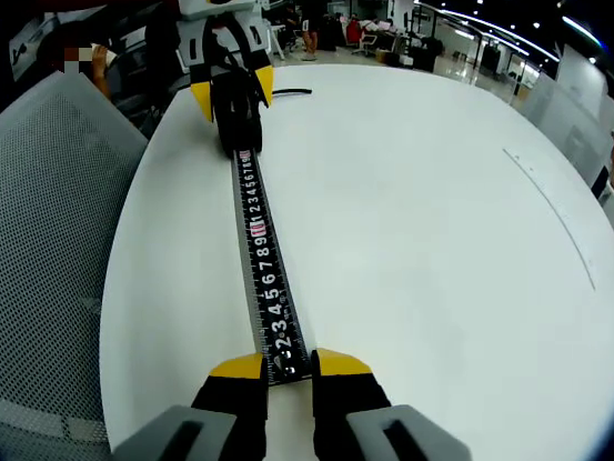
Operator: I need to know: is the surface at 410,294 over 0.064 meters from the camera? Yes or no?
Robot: yes
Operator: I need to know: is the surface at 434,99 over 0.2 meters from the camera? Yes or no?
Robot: yes
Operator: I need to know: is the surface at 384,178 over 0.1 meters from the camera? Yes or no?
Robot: yes
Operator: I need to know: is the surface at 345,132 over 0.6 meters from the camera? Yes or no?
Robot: no
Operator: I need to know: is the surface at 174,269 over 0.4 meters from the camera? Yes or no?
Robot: no
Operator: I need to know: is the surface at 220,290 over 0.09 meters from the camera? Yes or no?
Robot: yes
